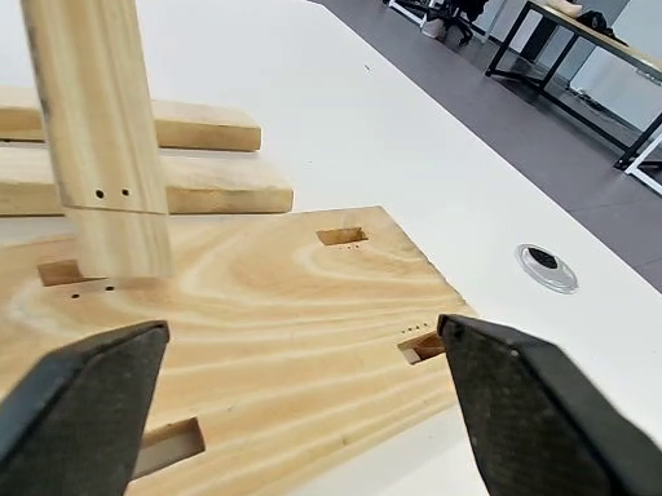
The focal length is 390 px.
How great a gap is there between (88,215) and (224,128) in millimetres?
170

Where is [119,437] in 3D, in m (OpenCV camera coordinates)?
(-0.041, 0.036, 0.071)

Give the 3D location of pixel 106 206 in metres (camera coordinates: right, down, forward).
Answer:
(-0.085, -0.016, 0.148)

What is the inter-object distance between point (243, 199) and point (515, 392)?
0.215 meters

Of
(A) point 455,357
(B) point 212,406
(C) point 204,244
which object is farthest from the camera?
(C) point 204,244

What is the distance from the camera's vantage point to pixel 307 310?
0.185m

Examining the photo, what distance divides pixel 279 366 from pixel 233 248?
0.072 metres

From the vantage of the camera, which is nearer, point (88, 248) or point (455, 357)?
point (455, 357)

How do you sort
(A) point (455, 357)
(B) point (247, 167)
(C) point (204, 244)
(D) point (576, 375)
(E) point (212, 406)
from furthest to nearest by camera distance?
(B) point (247, 167) > (C) point (204, 244) > (E) point (212, 406) > (A) point (455, 357) > (D) point (576, 375)

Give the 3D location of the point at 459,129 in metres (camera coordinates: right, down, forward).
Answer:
(0.157, -0.143, 0.502)

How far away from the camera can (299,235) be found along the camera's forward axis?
8.98 inches

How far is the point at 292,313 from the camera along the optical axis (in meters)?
0.181

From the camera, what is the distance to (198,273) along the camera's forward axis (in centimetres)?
18.2

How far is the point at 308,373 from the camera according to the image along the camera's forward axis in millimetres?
159

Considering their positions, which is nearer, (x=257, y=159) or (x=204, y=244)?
(x=204, y=244)

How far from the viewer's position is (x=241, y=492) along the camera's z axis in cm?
11.9

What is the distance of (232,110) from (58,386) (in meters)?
0.292

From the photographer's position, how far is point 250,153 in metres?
0.317

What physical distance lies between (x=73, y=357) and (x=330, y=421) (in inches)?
4.19

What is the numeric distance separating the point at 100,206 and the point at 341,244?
5.02 inches

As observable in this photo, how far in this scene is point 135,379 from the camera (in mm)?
78

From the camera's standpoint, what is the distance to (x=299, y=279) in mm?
199

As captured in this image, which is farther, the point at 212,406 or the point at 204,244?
the point at 204,244
